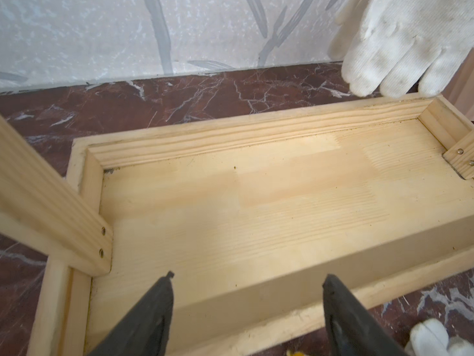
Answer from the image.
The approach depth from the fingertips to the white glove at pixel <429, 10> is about 0.164 m.
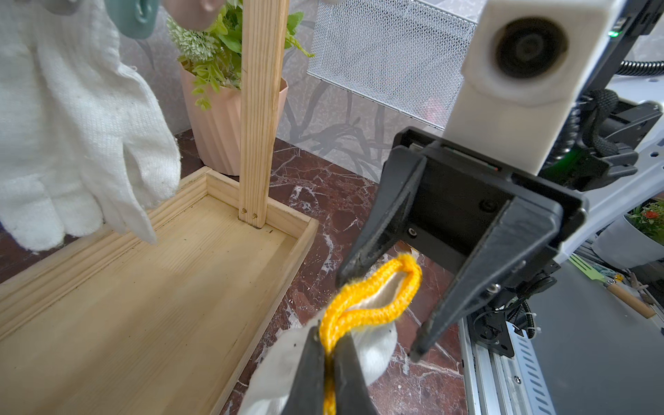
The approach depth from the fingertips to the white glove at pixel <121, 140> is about 0.109 m.
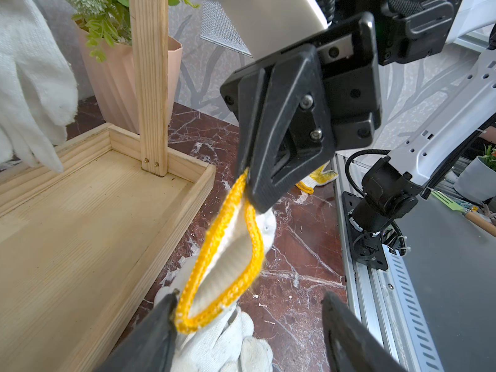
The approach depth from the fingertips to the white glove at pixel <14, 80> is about 0.122 m.
